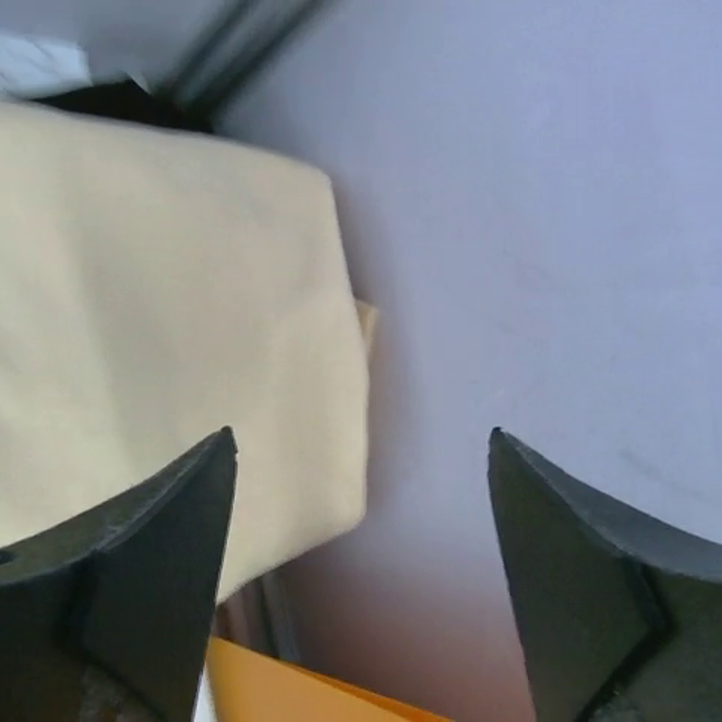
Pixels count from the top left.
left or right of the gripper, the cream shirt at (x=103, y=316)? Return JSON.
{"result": "left"}
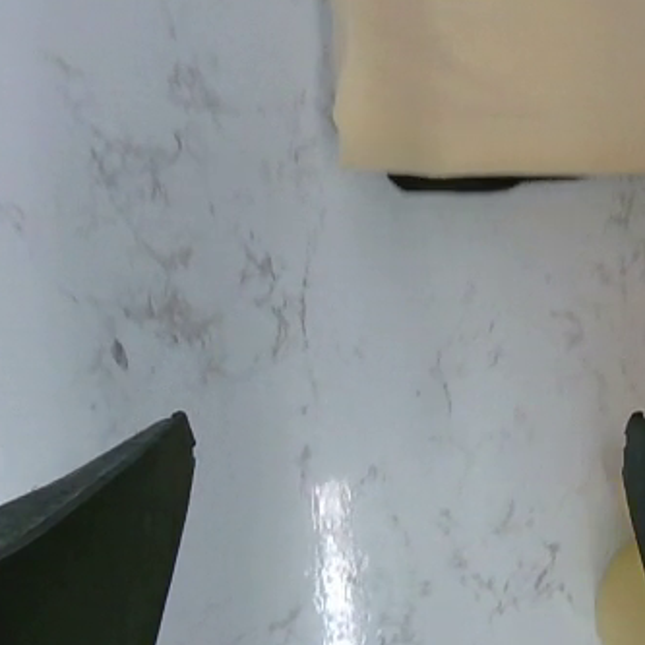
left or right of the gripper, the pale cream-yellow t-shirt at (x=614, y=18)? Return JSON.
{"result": "right"}
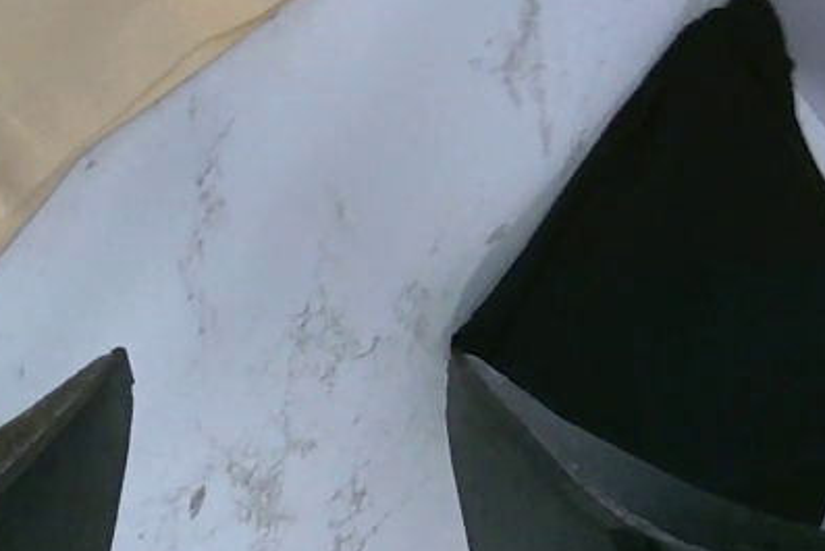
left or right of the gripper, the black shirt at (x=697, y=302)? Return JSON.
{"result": "right"}
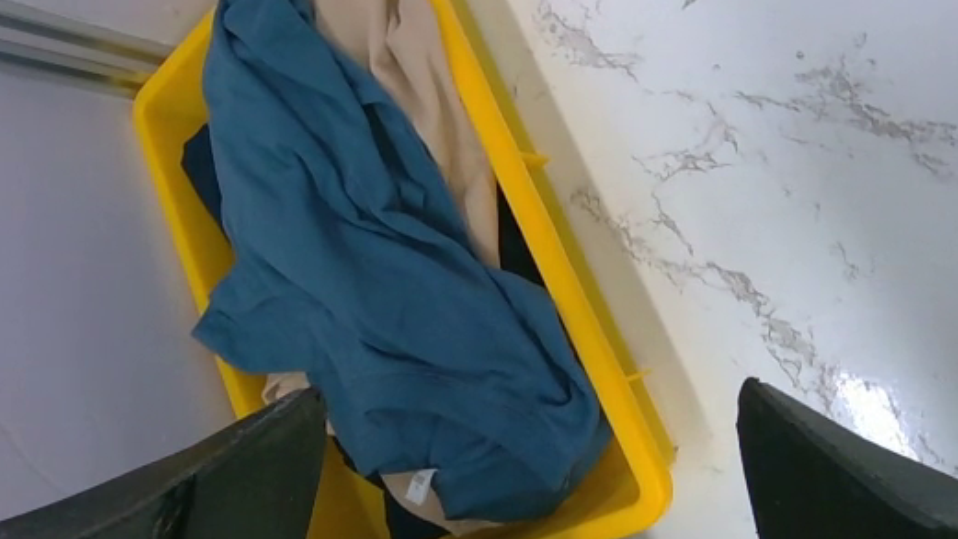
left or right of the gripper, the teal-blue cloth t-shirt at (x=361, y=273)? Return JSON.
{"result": "left"}
